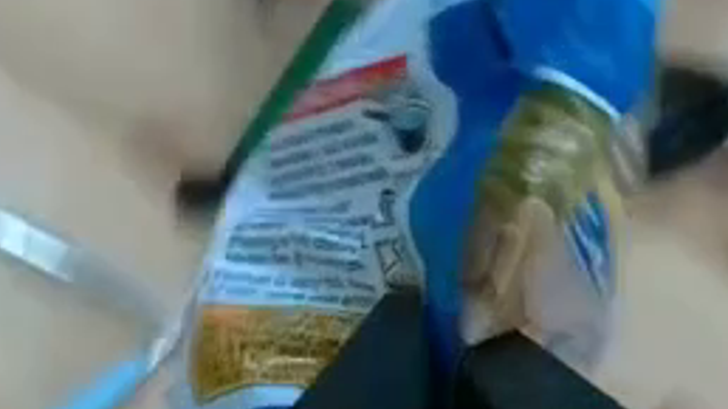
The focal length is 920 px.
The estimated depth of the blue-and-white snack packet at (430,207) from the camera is 100mm.
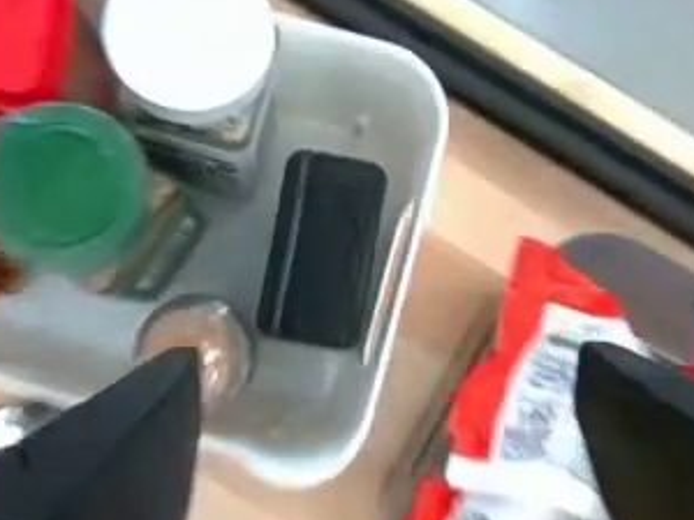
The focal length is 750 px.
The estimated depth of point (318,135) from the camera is 309mm.
